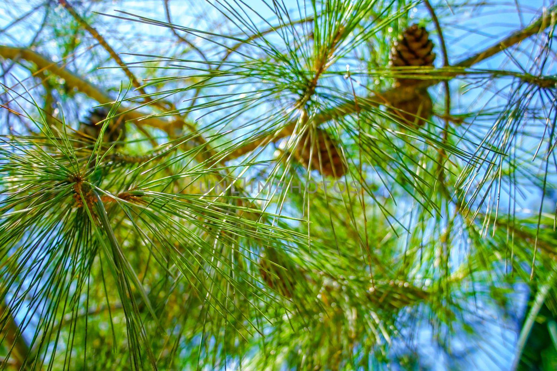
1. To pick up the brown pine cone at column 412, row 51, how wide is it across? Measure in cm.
The brown pine cone at column 412, row 51: about 5.1 centimeters.
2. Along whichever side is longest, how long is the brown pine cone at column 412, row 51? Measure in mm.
around 72 millimeters
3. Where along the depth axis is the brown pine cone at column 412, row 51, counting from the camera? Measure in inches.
29.7 inches from the camera.
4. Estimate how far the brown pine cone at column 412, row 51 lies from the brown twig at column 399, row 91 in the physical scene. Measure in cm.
It comes to 5.0 centimeters.
